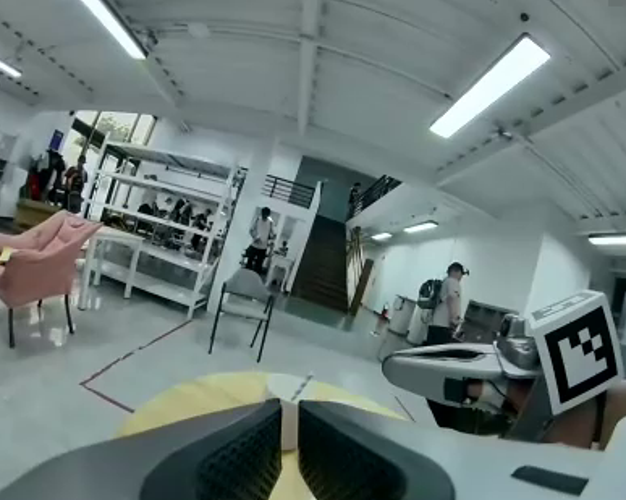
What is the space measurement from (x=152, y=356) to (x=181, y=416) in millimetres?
1691

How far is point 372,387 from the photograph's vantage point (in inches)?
94.43

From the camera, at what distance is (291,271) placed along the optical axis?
4509mm

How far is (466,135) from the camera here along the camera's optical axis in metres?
2.545

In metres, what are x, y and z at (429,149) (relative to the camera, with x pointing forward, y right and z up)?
(3.133, 1.564, 1.371)

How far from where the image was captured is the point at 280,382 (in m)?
0.338

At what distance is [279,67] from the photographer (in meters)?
2.423

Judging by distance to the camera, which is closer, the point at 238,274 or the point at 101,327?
the point at 101,327

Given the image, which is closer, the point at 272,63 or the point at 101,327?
the point at 101,327

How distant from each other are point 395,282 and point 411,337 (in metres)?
1.296

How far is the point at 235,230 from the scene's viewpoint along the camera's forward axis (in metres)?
3.220

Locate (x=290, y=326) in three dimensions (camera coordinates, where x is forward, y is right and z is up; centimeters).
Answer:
(377.6, -35.5, -122.0)

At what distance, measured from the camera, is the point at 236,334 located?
263.6 cm

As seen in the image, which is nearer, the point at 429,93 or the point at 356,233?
the point at 429,93

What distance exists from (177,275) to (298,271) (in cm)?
219.6

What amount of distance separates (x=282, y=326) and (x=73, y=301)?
277.8 centimetres

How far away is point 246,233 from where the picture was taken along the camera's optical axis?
327.7 centimetres

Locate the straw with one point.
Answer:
(301, 387)
